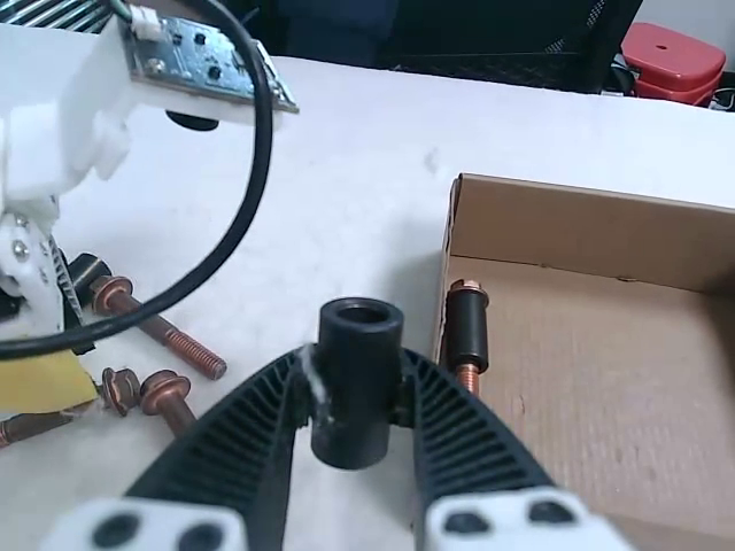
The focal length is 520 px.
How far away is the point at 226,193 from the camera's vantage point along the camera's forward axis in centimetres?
36.3

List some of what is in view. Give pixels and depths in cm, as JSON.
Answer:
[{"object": "sleeve", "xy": [358, 346], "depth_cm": 11.6}, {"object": "box", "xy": [574, 224], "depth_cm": 30.1}]

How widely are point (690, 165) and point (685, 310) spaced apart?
0.187m

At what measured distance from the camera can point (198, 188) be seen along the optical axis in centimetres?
36.3

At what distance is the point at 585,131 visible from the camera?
1.504 ft

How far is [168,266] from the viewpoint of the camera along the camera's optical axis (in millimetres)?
311

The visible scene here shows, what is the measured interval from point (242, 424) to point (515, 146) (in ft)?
1.276

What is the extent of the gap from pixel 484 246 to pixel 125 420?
0.707ft

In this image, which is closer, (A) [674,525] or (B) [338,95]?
(A) [674,525]

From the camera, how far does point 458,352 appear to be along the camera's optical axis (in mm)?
238

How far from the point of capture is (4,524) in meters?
0.201

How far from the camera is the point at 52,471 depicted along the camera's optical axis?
218 millimetres

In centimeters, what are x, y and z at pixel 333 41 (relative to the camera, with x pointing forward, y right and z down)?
(60.2, -5.1, -27.1)

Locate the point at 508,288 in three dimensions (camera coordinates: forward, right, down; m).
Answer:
(0.313, 0.079, 0.008)

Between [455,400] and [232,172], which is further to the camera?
[232,172]

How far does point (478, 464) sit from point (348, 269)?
0.238m

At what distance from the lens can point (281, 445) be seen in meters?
0.101
